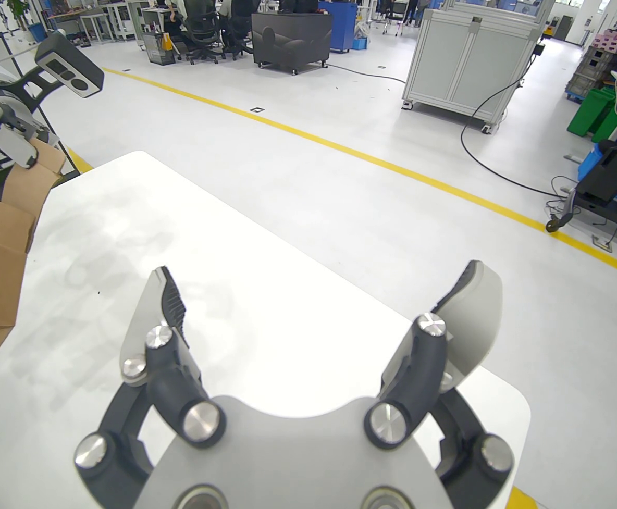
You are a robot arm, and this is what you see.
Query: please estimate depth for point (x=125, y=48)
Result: ~291.5 centimeters
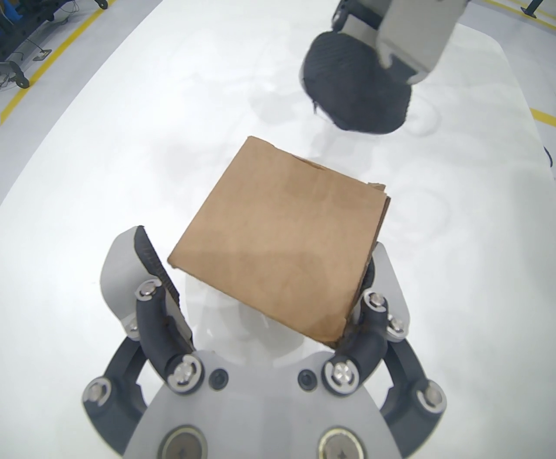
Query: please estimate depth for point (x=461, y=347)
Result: ~15.4 centimeters
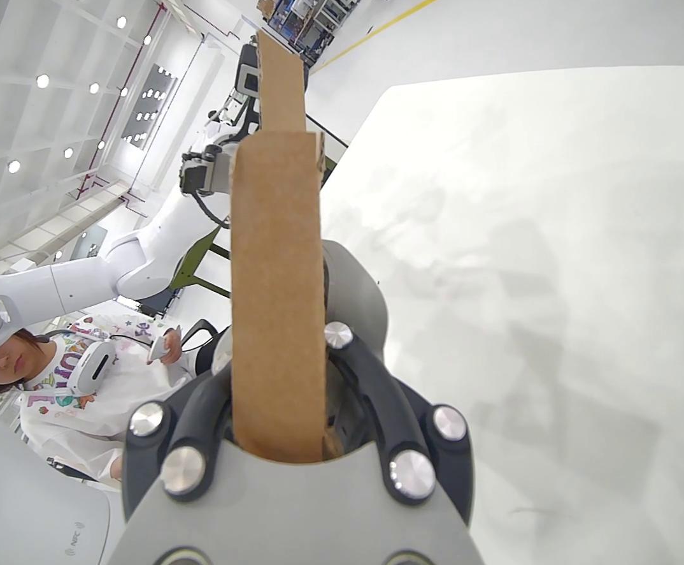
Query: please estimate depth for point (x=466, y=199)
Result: ~32.4 centimeters
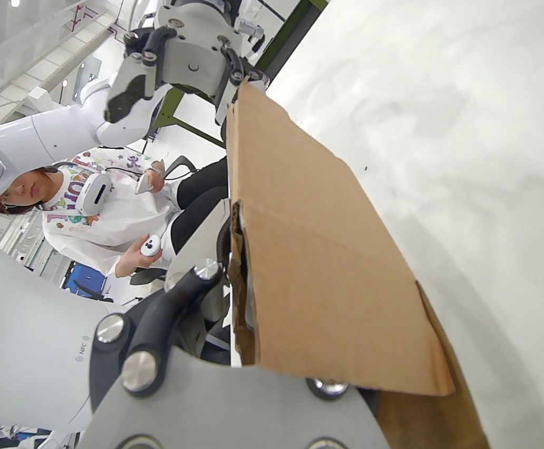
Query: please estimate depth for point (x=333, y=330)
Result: ~7.1 centimeters
